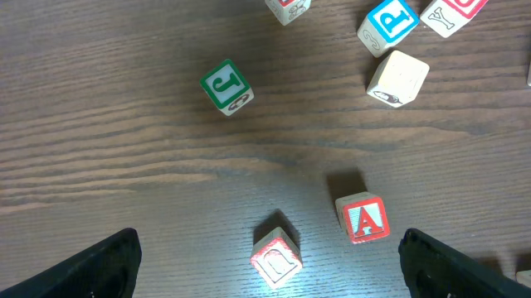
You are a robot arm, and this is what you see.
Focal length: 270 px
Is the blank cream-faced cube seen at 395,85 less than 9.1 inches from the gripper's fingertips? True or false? true
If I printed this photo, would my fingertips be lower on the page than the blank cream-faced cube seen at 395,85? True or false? true
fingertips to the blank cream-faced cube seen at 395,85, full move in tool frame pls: right 3.8 inches; up 1.0 inches; forward 5.2 inches
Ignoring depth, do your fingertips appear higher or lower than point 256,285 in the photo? higher
